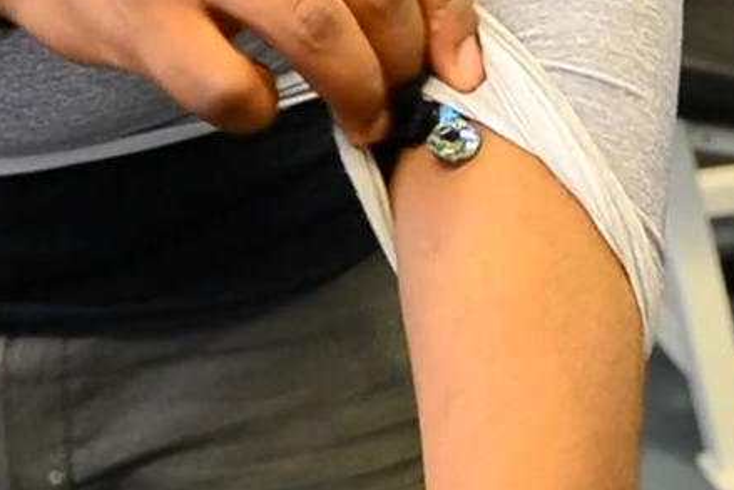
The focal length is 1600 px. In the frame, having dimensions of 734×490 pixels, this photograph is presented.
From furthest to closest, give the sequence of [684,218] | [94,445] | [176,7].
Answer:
[684,218]
[94,445]
[176,7]

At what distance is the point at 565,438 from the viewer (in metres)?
0.41

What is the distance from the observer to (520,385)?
41 cm

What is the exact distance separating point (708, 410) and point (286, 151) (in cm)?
123

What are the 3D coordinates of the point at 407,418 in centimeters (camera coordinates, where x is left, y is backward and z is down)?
(-2, -64, 7)

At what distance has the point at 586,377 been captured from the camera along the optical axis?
0.42m

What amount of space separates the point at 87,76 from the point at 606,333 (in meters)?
0.21

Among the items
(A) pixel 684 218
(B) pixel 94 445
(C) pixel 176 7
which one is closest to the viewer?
(C) pixel 176 7

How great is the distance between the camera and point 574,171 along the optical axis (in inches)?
17.1

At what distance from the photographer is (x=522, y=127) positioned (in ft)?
1.44

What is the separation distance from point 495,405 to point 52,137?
0.72ft

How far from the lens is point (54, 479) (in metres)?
0.61

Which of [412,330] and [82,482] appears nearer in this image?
[412,330]

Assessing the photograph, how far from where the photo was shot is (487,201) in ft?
1.44

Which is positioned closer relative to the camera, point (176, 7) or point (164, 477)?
point (176, 7)

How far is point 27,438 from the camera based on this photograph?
0.60 metres

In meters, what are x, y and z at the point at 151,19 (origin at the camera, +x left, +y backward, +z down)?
(0.05, -0.39, -0.06)

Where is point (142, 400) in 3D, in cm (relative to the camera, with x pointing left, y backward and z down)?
(8, -61, 6)

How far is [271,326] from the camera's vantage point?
61 cm

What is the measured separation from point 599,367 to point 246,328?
220mm

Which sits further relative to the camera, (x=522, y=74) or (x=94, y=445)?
(x=94, y=445)

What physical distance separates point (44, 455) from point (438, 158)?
234mm
